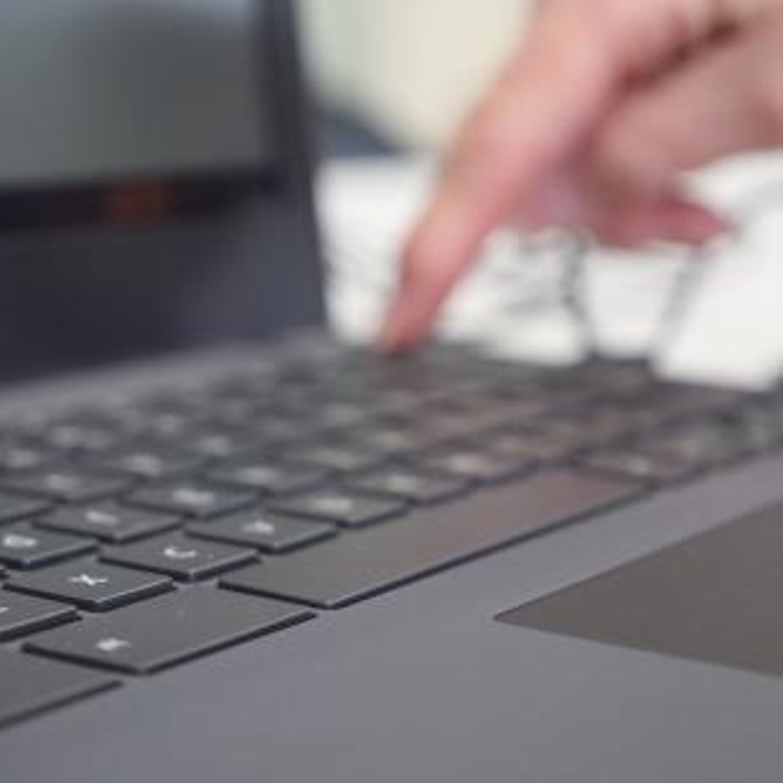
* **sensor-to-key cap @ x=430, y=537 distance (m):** 0.318
